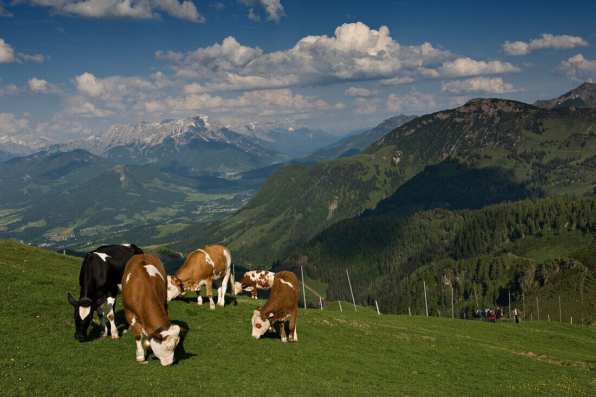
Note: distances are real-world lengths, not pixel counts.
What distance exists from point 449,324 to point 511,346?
48.7ft

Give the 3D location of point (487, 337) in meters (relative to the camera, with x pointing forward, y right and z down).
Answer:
(48.28, 26.32, 19.26)

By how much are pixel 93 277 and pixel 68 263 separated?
27.3m

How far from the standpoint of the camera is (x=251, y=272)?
51.6 metres

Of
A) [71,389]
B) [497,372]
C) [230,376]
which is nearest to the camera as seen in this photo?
[71,389]

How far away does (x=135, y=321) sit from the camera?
760 inches

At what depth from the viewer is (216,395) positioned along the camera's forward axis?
17.7m

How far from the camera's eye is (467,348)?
123 feet

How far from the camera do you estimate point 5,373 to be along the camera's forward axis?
16.4m

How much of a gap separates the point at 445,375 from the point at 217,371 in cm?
1837

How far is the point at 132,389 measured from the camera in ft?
55.5

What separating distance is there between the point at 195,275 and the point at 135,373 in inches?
421

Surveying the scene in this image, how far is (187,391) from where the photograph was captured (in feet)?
57.5

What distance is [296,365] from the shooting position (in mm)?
23781

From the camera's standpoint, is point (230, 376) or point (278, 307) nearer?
point (230, 376)

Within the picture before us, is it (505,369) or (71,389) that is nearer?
(71,389)

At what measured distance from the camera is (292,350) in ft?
86.1

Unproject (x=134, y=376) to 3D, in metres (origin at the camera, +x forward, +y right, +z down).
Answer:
(18.09, -8.51, 9.22)

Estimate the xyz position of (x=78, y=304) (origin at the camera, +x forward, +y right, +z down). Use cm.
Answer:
(1988, -1250, 604)

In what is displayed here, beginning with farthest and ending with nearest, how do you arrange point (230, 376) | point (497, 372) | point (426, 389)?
point (497, 372), point (426, 389), point (230, 376)

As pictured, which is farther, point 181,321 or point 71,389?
point 181,321

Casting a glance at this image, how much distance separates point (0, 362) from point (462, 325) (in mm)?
58828

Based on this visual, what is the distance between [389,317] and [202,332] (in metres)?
41.2
